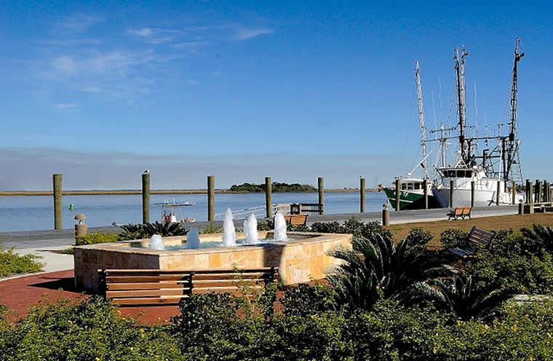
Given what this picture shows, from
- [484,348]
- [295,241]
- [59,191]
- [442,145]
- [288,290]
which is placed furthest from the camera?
[442,145]

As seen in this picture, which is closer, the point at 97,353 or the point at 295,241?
the point at 97,353

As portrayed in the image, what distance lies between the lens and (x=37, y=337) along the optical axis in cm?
605

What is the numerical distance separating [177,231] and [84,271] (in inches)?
254

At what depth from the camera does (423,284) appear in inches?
321

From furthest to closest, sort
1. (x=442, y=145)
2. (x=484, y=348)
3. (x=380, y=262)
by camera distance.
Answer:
(x=442, y=145) > (x=380, y=262) > (x=484, y=348)

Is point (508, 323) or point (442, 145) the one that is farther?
point (442, 145)

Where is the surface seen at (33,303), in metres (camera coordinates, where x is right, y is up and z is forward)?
(-3.93, -1.99, 10.35)

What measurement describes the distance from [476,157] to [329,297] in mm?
60464

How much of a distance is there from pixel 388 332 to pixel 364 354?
297 millimetres

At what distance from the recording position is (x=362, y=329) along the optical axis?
20.5 feet

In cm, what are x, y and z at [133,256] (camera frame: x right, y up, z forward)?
(-246, -131, 1100)

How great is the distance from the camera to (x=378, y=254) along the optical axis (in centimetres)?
1101

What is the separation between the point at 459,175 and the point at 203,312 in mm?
55112

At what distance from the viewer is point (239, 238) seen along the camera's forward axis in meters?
16.5

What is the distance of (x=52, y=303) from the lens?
9.97 metres

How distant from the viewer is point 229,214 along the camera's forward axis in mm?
15961

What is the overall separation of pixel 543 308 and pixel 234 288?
14.5ft

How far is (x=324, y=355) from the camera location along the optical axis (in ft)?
19.0

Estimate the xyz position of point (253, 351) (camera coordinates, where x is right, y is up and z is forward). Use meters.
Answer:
(-0.22, -1.67, 6.26)

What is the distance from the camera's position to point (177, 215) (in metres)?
63.1

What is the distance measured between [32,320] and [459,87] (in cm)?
6234

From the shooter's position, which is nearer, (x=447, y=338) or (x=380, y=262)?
(x=447, y=338)
